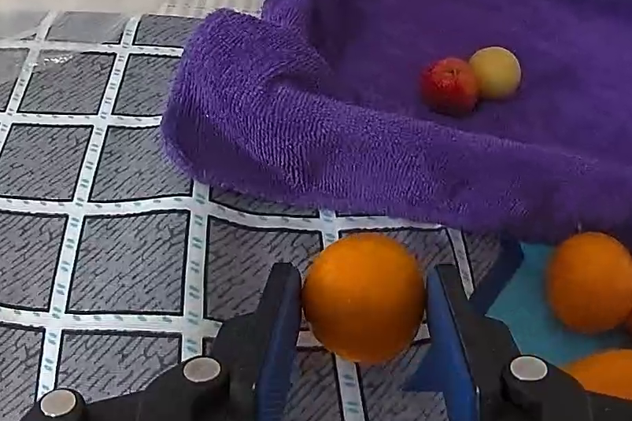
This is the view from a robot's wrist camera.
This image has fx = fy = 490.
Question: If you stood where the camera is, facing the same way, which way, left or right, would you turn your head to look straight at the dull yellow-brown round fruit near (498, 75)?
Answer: right

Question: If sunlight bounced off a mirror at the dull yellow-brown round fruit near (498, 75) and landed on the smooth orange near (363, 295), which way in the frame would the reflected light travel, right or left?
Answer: left

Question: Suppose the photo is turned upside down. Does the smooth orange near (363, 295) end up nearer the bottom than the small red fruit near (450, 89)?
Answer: no

